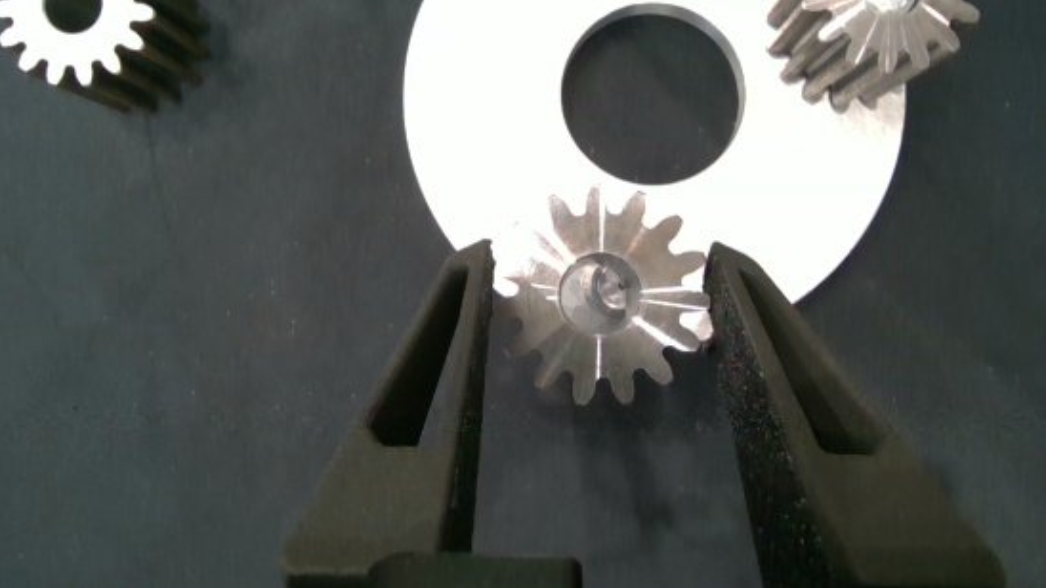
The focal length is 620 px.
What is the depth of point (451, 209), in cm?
17.0
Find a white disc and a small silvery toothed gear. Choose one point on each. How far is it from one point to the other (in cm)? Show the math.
White disc: pixel (785, 197), depth ~ 16.7 cm
Small silvery toothed gear: pixel (107, 31), depth ~ 15.5 cm
Gap across the image ~ 18.0 cm
Depth gap = 16.7 - 15.5 = 1.2 cm
Total distance = sqrt(gap across the image**2 + depth gap**2) = sqrt(18.0**2 + 1.2**2) = 18.0 cm
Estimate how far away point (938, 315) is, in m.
0.173
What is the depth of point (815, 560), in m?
0.070
